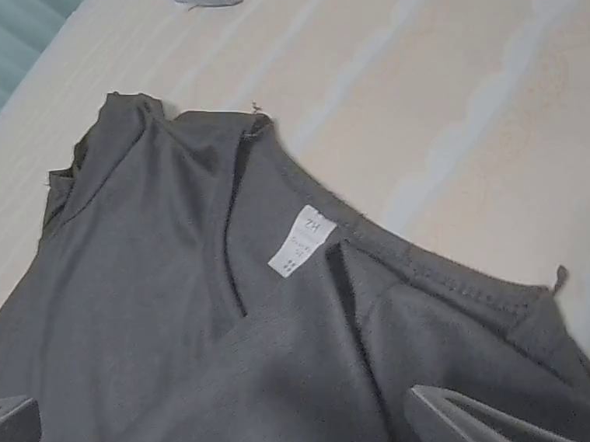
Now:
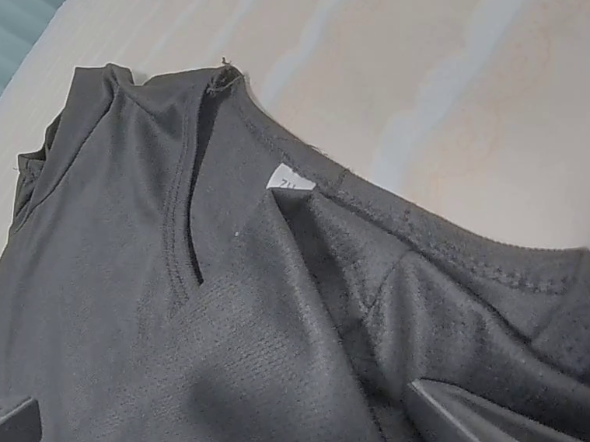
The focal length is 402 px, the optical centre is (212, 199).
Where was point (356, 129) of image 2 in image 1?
[373, 182]
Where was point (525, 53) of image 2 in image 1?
[511, 132]
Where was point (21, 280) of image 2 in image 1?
[54, 290]
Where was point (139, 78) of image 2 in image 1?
[170, 111]
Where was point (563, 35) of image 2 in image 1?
[541, 119]
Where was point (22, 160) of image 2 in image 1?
[52, 176]
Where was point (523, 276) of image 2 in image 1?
[496, 307]
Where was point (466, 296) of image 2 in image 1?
[454, 319]
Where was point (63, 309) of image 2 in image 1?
[102, 319]
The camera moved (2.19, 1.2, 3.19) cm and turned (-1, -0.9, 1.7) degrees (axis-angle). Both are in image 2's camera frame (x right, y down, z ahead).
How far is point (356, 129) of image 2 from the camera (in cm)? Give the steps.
In image 1: (373, 182)
Lens distortion: too large to triangulate
Estimated depth ~ 13.4 cm
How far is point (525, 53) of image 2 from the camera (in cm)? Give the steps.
In image 1: (511, 132)
Lens distortion: too large to triangulate
Estimated depth ~ 9.6 cm
